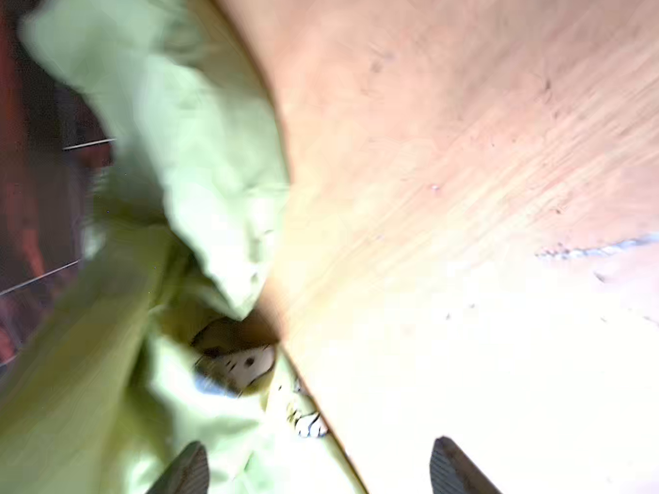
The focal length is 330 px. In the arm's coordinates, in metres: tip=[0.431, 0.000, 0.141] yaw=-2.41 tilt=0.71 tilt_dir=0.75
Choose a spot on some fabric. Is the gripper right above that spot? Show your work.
Fabric: at (100, 30)
Spot straight below the gripper: (462, 280)
Offset right in the picture ≈ -0.266 m
Offset up in the picture ≈ 0.123 m
Picture right, in the arm's axes = (cos(yaw), sin(yaw)) = (cos(-2.41), sin(-2.41)) = (-0.744, -0.668)
Picture up, in the arm's axes = (-sin(yaw), cos(yaw)) = (0.668, -0.744)
Move = offset right × picture right + offset up × picture up = -0.266 × (-0.744, -0.668) + 0.123 × (0.668, -0.744) = (0.280, 0.086) m
Target = tip + move = (0.431, 0.000) + (0.280, 0.086) = (0.711, 0.086) m
Length of the move = √(0.280² + 0.086²) = 0.293 m
Lined up (within 0.02 m)? 0.293 ≥ 0.02, so no
